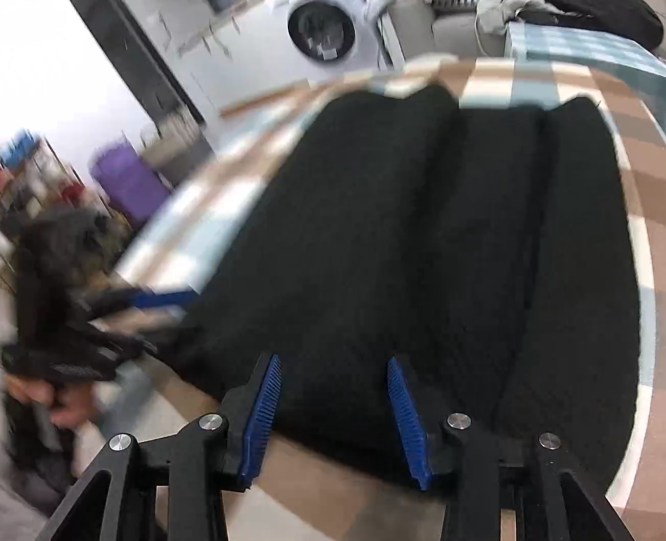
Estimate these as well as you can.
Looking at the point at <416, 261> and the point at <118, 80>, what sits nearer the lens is the point at <416, 261>.
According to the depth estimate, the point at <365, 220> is 20.2 cm from the camera.
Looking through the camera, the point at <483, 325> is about 14.7 cm away.
